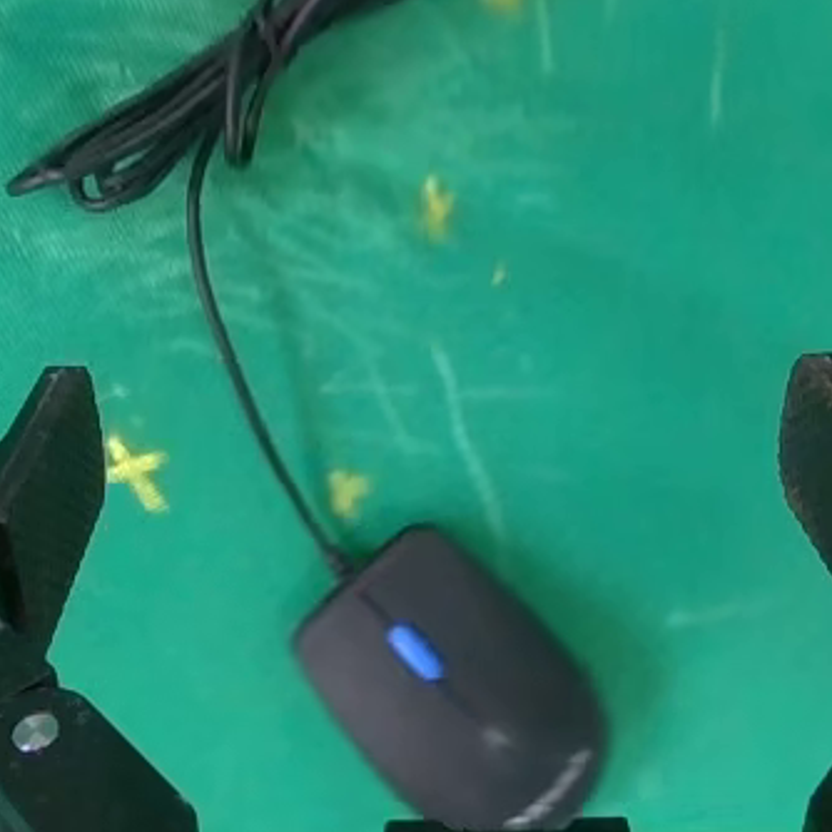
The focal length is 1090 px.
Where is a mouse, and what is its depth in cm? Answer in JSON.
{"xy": [454, 676], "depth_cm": 29.4}
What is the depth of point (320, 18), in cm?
24.5
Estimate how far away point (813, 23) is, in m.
0.307
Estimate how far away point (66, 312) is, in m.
0.250
